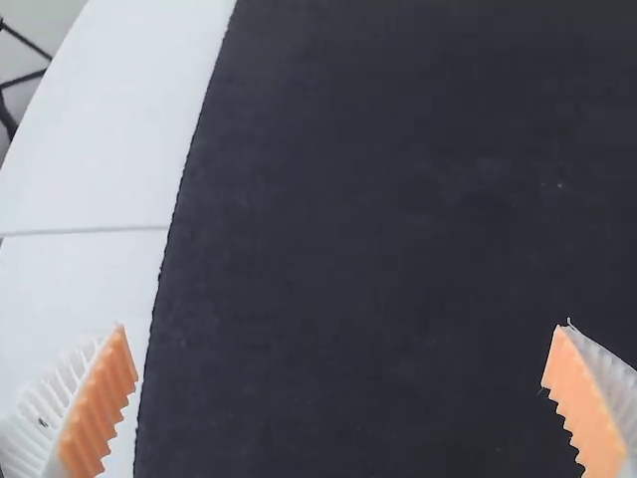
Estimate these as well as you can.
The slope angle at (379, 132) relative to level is 1°.
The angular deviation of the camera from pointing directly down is 30°.
